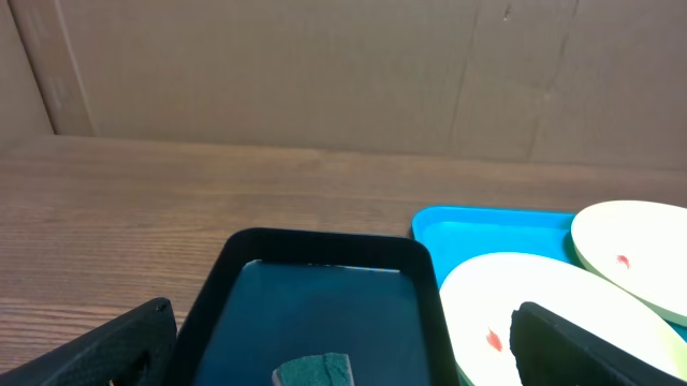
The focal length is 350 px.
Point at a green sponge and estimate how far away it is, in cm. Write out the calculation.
Pixel: (318, 370)
Opposite edges: (276, 369), (350, 369)
Apparent size = 350 - 276 = 74 px
Physical size ≈ 4.8 cm
Distance = focal length * physical size / apparent size = 350 * 4.8 / 74 = 22.7 cm
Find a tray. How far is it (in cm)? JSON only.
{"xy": [464, 232], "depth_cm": 41.4}
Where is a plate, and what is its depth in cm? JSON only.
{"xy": [499, 280], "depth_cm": 32.6}
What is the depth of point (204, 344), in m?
0.260
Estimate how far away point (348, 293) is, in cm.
31.8
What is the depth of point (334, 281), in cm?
32.9
